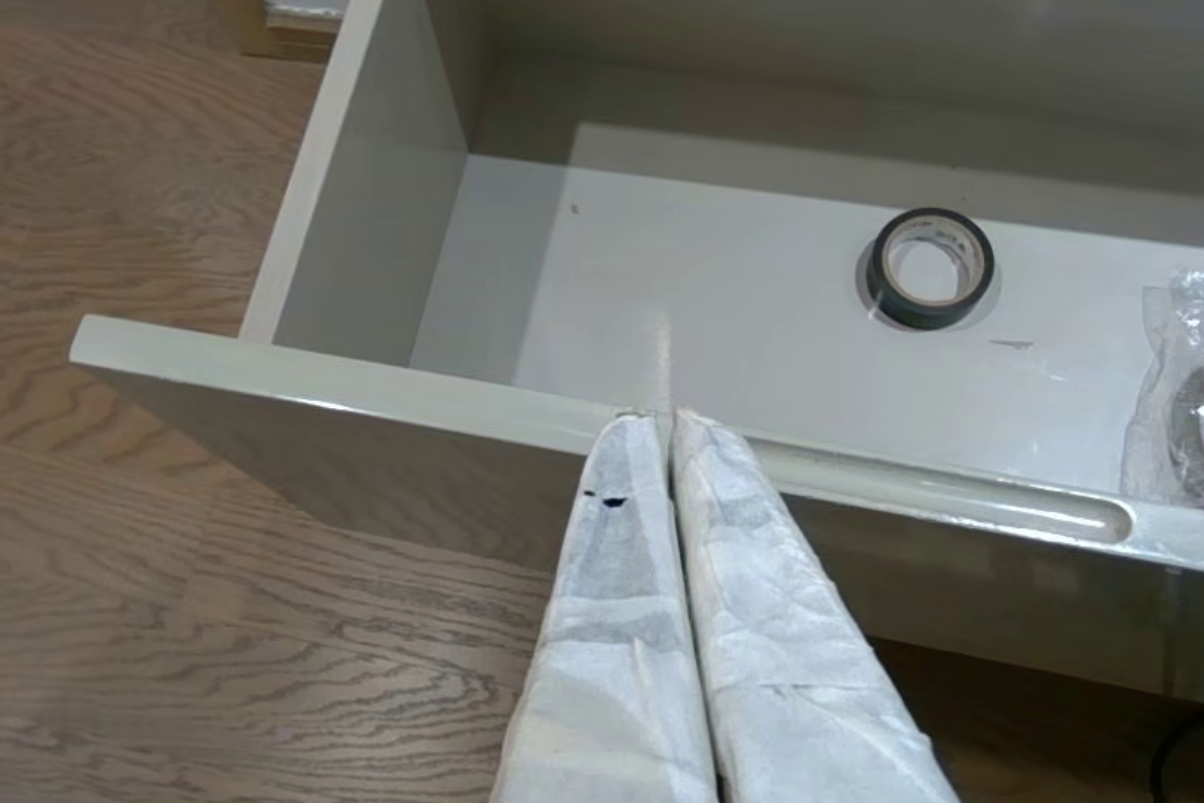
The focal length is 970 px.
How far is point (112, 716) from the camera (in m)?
0.907
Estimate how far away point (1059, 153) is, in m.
0.539
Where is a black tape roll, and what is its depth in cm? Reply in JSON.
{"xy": [941, 227], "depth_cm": 52.6}
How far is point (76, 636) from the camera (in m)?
0.933
